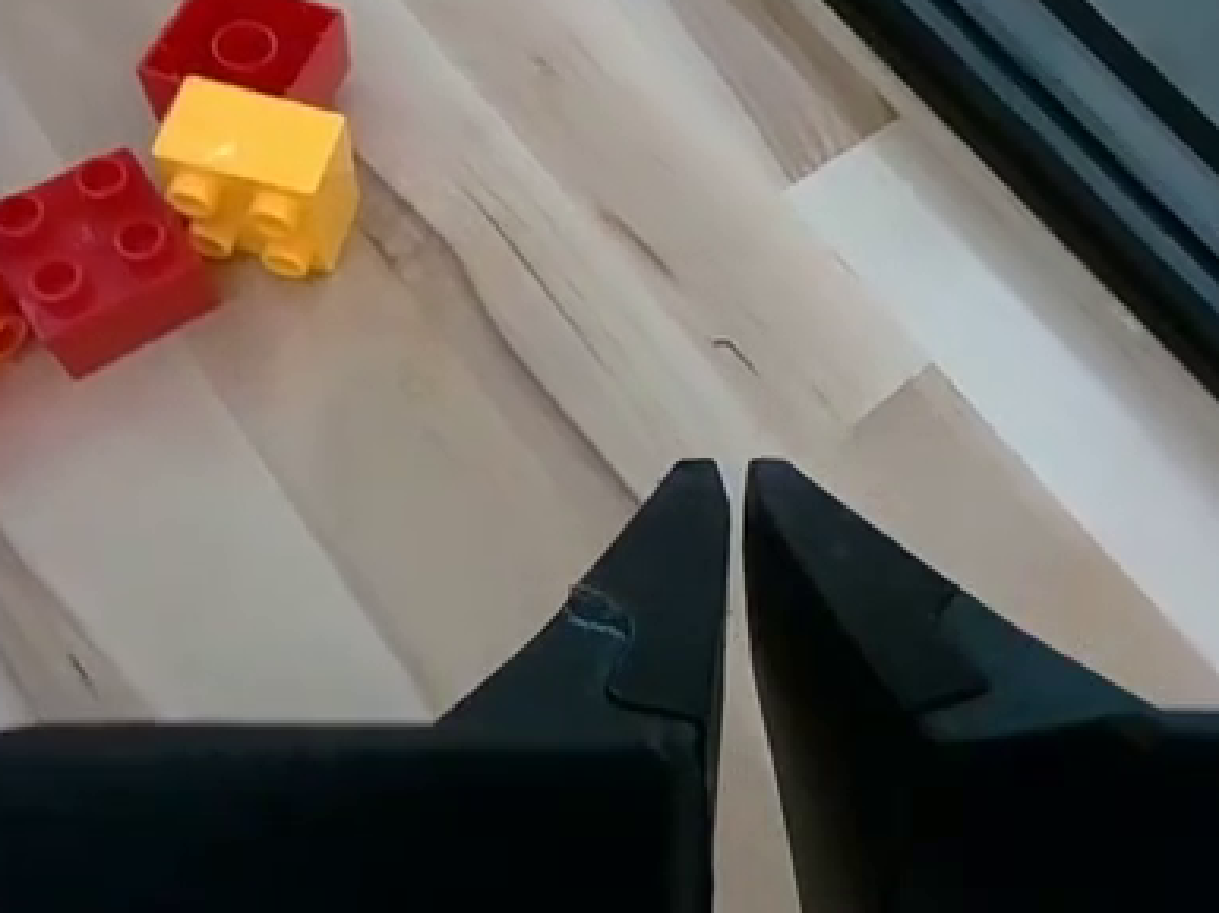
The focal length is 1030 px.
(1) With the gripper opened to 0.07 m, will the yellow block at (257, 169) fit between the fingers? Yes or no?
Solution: yes
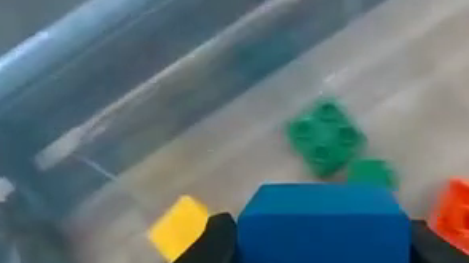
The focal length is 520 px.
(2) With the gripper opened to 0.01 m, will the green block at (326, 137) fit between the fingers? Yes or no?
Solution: no
